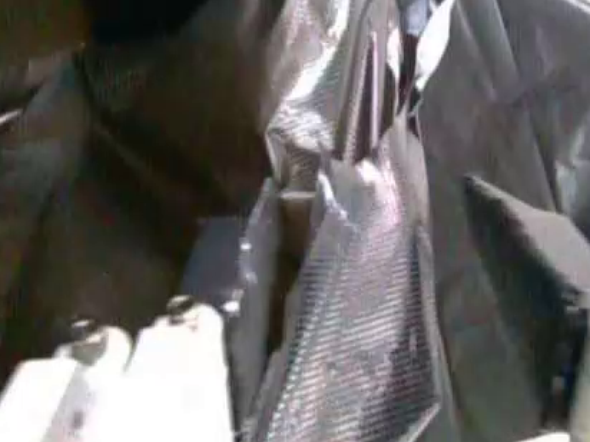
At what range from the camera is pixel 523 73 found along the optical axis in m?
0.364

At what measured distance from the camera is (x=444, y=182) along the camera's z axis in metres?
0.413

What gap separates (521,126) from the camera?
0.376 m

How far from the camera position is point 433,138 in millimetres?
404

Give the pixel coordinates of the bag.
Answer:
(348, 275)

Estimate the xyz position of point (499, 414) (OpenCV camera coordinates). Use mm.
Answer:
(169, 120, 375)

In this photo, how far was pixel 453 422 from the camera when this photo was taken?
0.393m

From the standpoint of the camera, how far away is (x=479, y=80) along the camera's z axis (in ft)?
1.237

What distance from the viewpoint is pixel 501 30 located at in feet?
1.177

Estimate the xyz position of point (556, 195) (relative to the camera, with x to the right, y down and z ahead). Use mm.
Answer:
(219, -16, 375)

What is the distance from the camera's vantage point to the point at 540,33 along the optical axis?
35.1 cm
